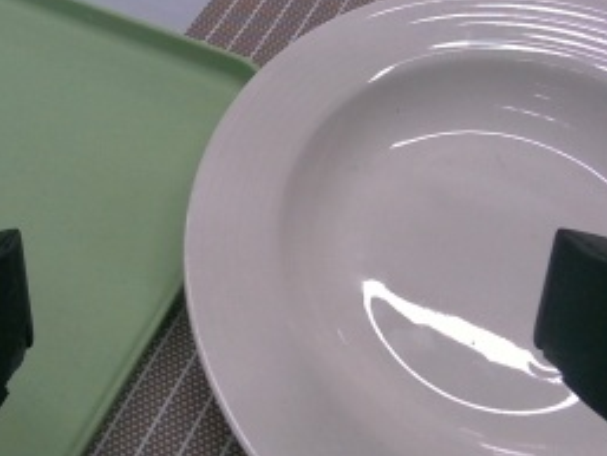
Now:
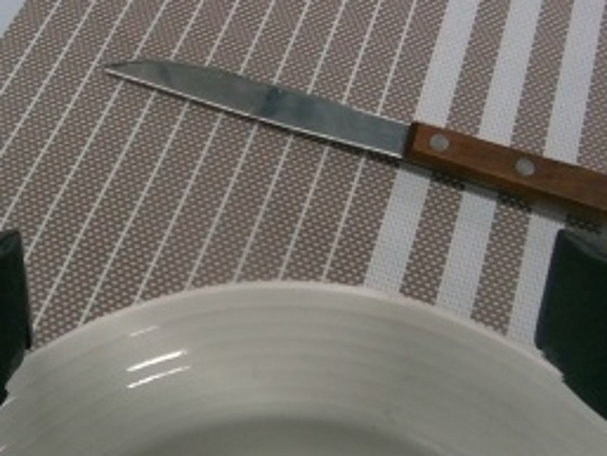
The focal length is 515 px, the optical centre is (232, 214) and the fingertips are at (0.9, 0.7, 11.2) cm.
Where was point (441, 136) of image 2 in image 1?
out of view
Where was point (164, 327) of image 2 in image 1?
[401, 8]
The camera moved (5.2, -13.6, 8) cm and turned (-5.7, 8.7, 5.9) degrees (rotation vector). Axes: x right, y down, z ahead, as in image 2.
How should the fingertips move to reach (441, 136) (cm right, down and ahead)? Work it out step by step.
Match in image 1: out of view, so can't triangulate
Depth by eye ≈ 16.5 cm
Right of the camera = (x − centre x) × depth ÷ focal length = (441 − 232) × 16.5 ÷ 515 = 6.7 cm
Down from the camera = (y − centre y) × depth ÷ focal length = (136 − 214) × 16.5 ÷ 515 = -2.5 cm
Offset = (right, down, depth) − fingertips = (6.7, -2.5, 16.5) − (0.9, 0.7, 11.2) = (5.8, -3.2, 5.3) cm
Would closing now pinch that exact spot? no
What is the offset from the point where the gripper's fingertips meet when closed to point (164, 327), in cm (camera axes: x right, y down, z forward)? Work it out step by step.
Match in image 1: (401, 8)
Lens distortion: small
With the camera's turn undone = (401, 8) rotated by (5.7, -8.7, -5.9) degrees = (299, -58)
Disparity in y = -58 − 327 = -385 px
Pixels from centre = -58 − 214 = -272 px
Depth = (focal length × move down − pixels from centre × move ahead) ÷ disparity = (515 × (-13.6) − (-272) × 8) ÷ (-385) = (-7004 − (-2176)) ÷ (-385) = -4828 ÷ (-385) = 12.5 cm
Right of the camera = (x − centre x) × depth ÷ focal length = (164 − 232) × 12.5 ÷ 515 = -1.7 cm
Down from the camera = (y − centre y) × depth ÷ focal length = (327 − 214) × 12.5 ÷ 515 = 2.7 cm
Offset = (right, down, depth) − fingertips = (-1.7, 2.7, 12.5) − (0.9, 0.7, 11.2) = (-2.6, 2.0, 1.3) cm
Would closing now pinch that exact spot? no
